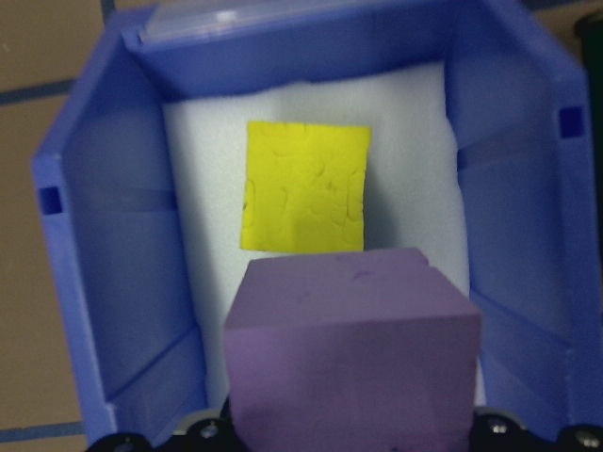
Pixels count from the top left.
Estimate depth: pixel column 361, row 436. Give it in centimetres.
approx. 10.9 cm
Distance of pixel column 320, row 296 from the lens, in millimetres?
approx. 114 mm
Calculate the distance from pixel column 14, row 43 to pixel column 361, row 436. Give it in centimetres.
approx. 33.7 cm
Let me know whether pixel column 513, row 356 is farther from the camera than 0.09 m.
yes
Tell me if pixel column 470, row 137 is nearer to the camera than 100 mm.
no
